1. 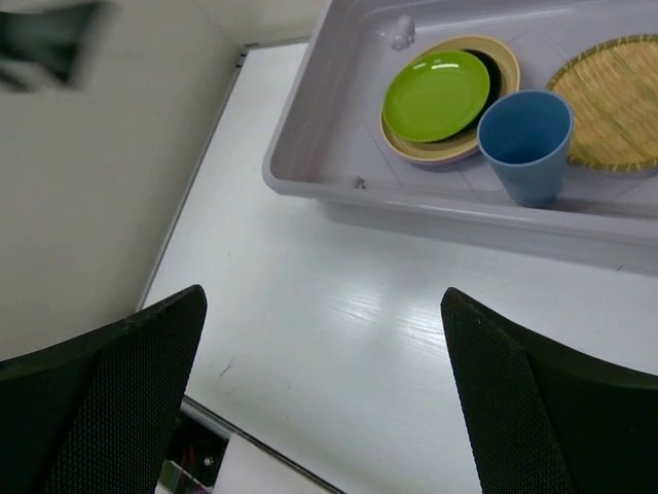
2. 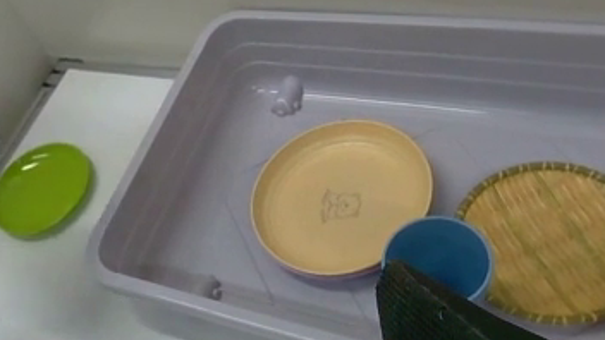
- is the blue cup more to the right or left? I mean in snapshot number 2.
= right
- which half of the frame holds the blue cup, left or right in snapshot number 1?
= right
